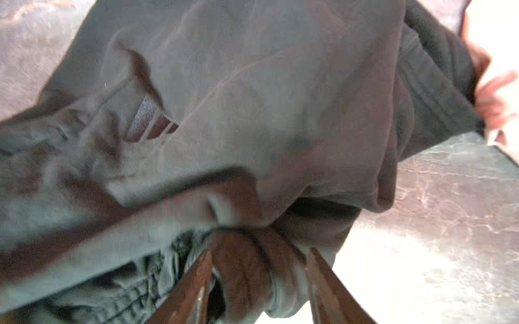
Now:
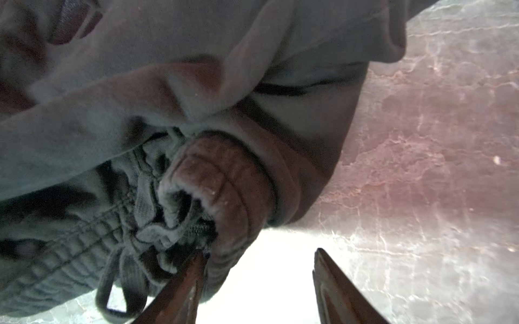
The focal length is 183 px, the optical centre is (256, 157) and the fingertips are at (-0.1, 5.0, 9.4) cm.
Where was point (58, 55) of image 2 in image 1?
[129, 152]
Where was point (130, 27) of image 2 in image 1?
[189, 155]
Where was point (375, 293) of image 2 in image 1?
out of view
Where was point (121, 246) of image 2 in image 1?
[143, 313]
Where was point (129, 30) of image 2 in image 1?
[188, 158]
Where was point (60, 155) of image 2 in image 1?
[129, 254]
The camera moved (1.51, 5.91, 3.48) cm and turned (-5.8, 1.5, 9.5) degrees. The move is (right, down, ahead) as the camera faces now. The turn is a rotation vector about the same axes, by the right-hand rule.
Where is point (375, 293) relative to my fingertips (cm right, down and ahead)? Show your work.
In image 1: out of view, so can't triangulate
Depth by eye ≈ 14.4 cm
Right of the camera ≈ 9.4 cm
Down from the camera ≈ 10.1 cm
Offset = (right, down, depth) - fingertips = (9.4, 10.1, 14.4) - (-0.1, 5.0, 9.4) = (9.5, 5.1, 5.0) cm
Would the fingertips close on that exact spot? no
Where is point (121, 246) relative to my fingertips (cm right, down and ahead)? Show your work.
In image 1: (143, 313)
Lens distortion: small, but non-square pixels can throw off triangulation
Depth by eye ≈ 11.5 cm
Right of the camera ≈ -8.5 cm
Down from the camera ≈ 5.3 cm
Offset = (right, down, depth) - fingertips = (-8.5, 5.3, 11.5) - (-0.1, 5.0, 9.4) = (-8.4, 0.3, 2.1) cm
Would the fingertips close on that exact spot? no
